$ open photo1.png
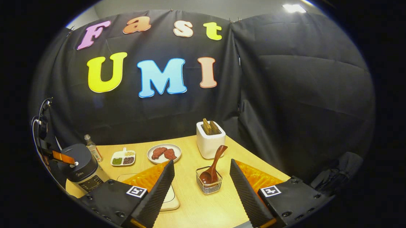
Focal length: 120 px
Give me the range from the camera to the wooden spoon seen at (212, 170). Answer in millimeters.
about 370 millimeters
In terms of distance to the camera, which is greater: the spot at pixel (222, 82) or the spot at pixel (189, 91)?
the spot at pixel (222, 82)
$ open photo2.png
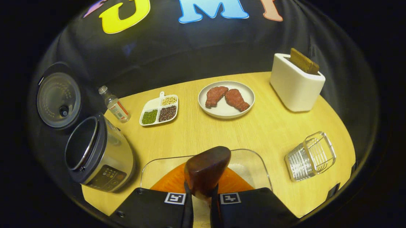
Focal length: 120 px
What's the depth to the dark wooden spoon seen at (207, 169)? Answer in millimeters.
about 68 millimeters
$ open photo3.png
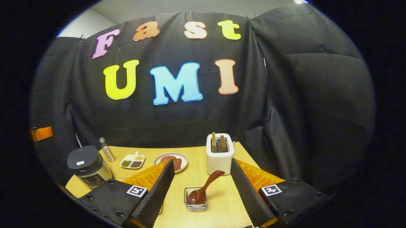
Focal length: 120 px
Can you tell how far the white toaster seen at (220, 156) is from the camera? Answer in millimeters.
about 465 millimeters
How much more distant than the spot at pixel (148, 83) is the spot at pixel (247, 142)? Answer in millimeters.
about 267 millimeters
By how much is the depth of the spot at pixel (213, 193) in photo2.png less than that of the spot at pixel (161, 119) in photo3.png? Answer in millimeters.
740 millimeters
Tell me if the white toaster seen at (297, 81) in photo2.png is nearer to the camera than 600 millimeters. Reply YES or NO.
YES
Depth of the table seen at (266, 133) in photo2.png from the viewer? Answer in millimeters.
about 303 millimeters
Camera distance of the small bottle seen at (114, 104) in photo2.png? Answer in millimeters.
about 365 millimeters
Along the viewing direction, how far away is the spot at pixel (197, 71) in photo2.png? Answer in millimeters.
about 586 millimeters
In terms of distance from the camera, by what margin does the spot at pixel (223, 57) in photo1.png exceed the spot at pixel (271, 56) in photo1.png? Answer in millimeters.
about 284 millimeters
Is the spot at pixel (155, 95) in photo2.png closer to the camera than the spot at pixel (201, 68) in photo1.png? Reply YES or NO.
YES
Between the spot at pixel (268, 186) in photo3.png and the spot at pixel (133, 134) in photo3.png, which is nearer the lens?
the spot at pixel (268, 186) in photo3.png
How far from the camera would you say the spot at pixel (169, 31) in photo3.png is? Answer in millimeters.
about 675 millimeters
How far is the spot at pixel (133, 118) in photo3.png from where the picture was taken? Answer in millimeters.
about 760 millimeters
